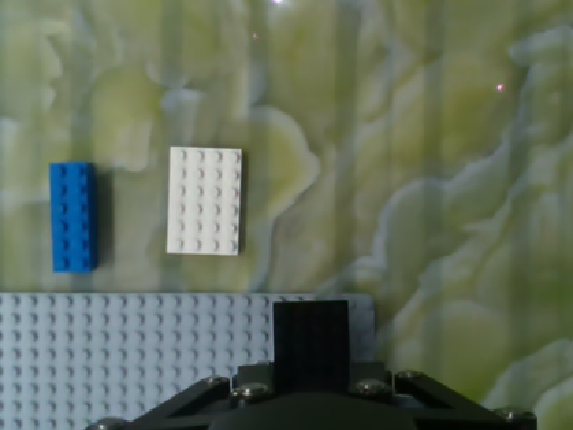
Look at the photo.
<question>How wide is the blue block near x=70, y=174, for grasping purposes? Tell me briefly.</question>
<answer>Something like 0.7 in.</answer>
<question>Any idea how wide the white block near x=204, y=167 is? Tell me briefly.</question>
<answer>Best guess: 1.2 in.</answer>
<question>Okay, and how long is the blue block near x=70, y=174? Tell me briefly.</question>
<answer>Best guess, 1.9 in.</answer>
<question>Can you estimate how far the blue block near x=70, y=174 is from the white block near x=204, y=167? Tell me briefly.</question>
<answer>2.3 in or so.</answer>
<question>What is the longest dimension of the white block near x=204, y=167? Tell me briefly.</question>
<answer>1.9 in or so.</answer>
